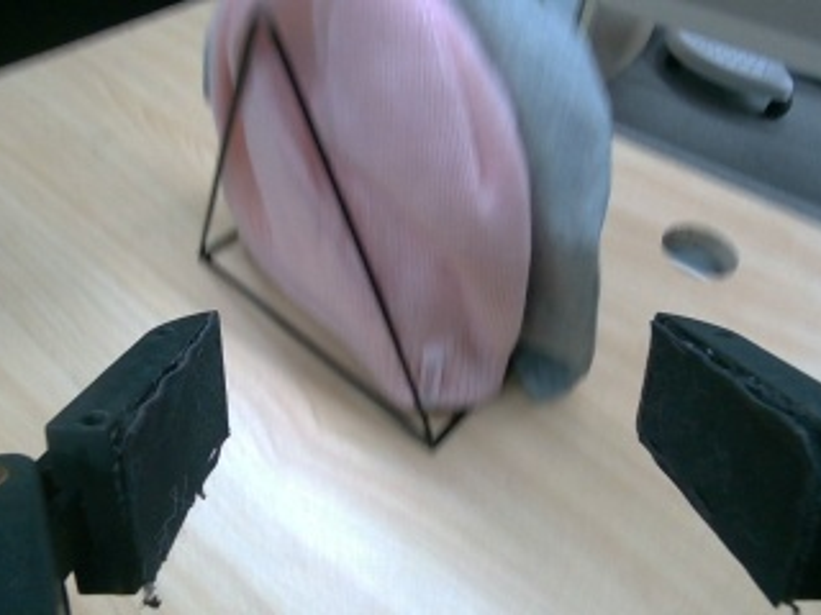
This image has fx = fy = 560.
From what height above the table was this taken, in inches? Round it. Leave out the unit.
10

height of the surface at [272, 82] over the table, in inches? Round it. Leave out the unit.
6

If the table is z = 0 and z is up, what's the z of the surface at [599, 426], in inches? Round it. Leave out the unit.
0

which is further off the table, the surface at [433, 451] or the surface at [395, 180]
surface at [395, 180]

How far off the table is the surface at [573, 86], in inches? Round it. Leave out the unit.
6

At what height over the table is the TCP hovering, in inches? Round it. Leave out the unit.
7

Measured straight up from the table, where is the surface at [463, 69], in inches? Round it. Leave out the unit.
7

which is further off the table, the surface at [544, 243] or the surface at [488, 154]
surface at [488, 154]

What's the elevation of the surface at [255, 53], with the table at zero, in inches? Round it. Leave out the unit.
6

